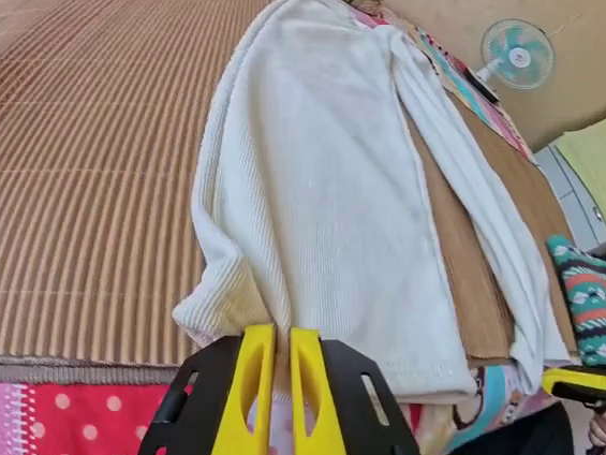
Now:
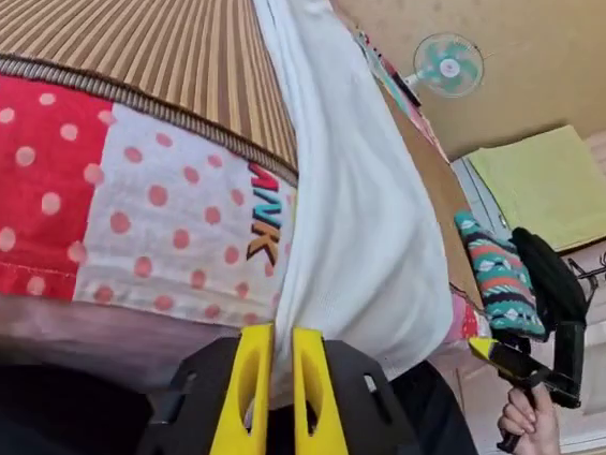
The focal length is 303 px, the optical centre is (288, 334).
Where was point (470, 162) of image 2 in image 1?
[557, 149]
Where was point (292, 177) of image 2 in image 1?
hidden
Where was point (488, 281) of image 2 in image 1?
[582, 315]
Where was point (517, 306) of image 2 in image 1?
out of view
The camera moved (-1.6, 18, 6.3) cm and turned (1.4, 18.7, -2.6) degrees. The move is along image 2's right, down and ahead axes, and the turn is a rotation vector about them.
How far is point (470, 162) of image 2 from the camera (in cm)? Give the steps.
In image 1: (557, 149)
Lens distortion: too large to triangulate
Depth by eye ≈ 221.0 cm
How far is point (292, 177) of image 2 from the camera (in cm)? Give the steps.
In image 1: hidden, so can't triangulate
Depth by eye ≈ 24.7 cm
